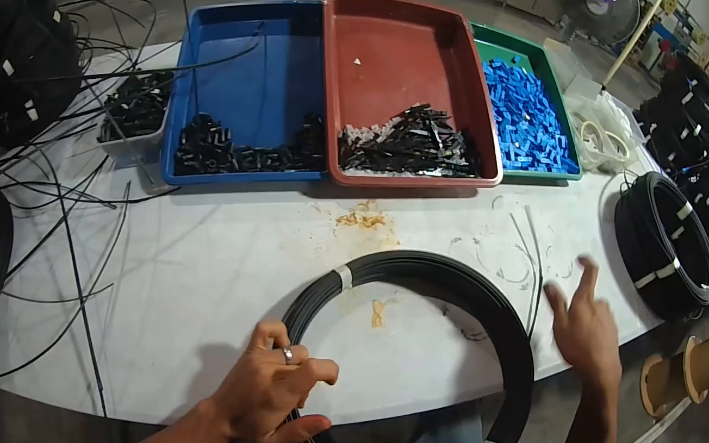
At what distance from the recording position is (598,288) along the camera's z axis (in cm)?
43.9

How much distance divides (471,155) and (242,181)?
0.348m

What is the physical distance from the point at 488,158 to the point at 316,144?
0.854 feet

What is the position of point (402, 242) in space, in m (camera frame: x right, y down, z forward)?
(0.062, 0.028, 0.431)

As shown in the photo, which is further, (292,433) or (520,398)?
(520,398)

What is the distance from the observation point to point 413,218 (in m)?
0.452

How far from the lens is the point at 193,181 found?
401 mm

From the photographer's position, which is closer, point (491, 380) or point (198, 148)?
point (491, 380)

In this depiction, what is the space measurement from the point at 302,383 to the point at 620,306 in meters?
0.522

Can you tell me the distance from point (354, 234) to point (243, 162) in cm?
17.9

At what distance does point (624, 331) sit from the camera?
0.393 metres

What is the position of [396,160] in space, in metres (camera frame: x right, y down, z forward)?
(0.060, -0.089, 0.478)

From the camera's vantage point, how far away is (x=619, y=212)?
0.509 meters

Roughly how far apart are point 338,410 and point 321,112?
0.394m

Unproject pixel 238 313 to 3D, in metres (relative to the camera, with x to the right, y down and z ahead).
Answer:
(-0.127, 0.101, 0.345)

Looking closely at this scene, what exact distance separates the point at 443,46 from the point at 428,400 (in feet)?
1.873

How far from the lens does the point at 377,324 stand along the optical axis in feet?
1.200

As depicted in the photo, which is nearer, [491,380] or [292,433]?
[292,433]

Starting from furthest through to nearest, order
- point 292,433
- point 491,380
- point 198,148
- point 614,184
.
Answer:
point 614,184, point 198,148, point 491,380, point 292,433

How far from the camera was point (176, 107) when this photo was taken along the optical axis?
40.7 centimetres

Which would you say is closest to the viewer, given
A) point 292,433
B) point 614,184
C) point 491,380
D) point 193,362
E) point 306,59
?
point 292,433

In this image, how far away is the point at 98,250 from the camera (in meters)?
0.349

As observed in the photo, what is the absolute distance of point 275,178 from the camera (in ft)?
1.410
